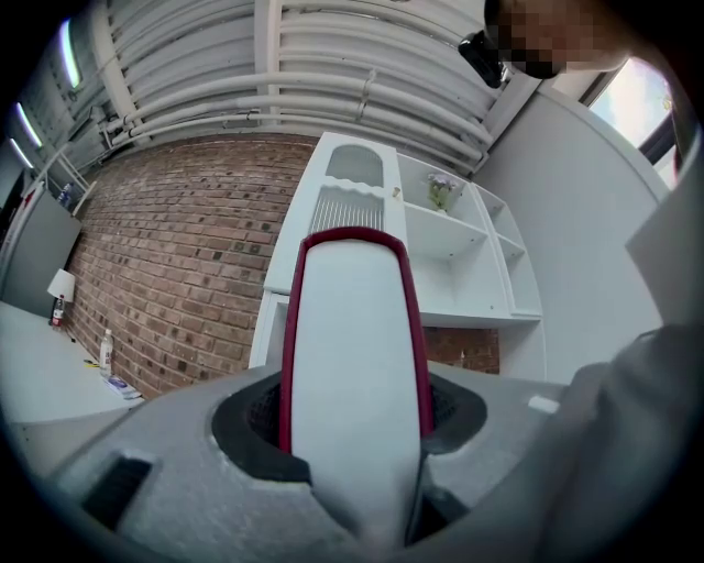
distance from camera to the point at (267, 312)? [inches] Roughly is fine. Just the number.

11

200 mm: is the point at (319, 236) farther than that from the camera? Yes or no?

no

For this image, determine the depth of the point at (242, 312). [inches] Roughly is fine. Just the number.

22

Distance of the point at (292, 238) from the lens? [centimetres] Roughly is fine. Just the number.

34

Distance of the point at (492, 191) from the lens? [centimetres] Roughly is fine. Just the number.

107

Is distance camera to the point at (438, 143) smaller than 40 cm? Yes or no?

no

